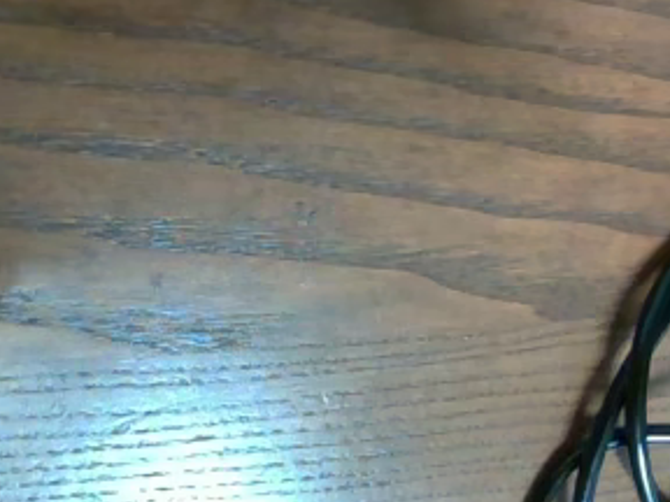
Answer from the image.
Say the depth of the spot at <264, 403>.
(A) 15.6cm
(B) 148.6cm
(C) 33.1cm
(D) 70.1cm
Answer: (A) 15.6cm
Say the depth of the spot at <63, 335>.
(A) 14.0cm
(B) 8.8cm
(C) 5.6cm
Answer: (A) 14.0cm
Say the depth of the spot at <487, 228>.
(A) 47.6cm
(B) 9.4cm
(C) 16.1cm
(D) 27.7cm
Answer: (C) 16.1cm
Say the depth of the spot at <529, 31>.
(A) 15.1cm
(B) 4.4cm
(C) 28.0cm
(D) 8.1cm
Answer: (A) 15.1cm
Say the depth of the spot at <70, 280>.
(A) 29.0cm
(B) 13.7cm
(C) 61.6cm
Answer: (B) 13.7cm
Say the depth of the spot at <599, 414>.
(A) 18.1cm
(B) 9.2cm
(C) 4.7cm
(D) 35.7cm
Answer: (A) 18.1cm
